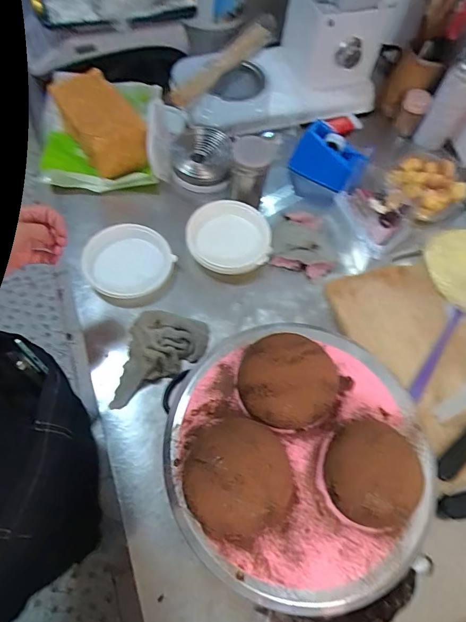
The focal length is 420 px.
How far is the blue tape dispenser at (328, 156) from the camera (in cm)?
77.5
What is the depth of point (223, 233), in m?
0.70
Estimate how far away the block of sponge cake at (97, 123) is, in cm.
74.0
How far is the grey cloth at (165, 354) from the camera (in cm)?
61.8
